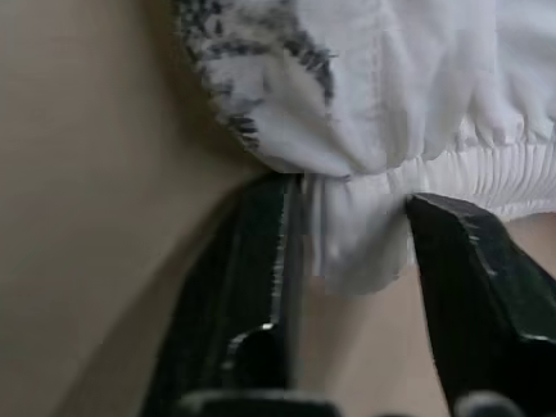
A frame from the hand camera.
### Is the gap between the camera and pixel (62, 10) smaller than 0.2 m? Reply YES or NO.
YES

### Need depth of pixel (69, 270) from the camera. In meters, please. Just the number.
0.083

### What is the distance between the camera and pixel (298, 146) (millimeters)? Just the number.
82

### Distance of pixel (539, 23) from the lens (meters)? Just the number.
0.097

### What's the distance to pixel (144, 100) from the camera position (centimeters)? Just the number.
8.1

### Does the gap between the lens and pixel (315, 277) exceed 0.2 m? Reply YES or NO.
NO

